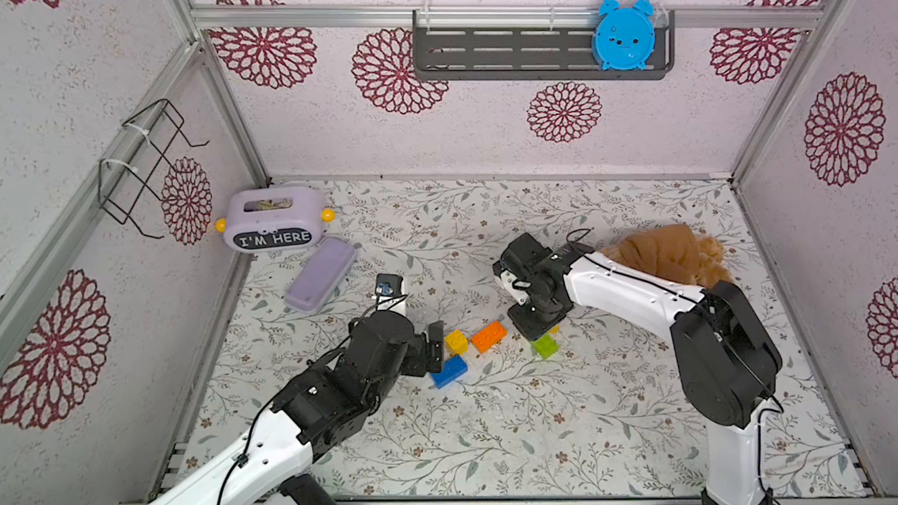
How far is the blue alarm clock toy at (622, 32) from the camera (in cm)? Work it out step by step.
Endpoints: (592, 32), (653, 32)
True size ≈ 11.0 cm
Size in pixels = 653 − 592 = 61 px
Focal length ≈ 500 px
Depth = focal length × true size / size in pixels = 500 × 11.0 / 61 = 90.2 cm
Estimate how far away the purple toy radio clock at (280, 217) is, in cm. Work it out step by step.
Endpoints: (224, 217), (335, 217)
True size ≈ 23.0 cm
Size in pixels = 335 − 224 = 111 px
Depth = focal length × true size / size in pixels = 500 × 23.0 / 111 = 103.6 cm
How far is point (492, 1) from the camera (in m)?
0.943
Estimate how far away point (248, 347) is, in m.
0.961
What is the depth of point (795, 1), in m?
0.947
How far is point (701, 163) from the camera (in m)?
1.257
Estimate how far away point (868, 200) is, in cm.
88.0
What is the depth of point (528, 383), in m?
0.910
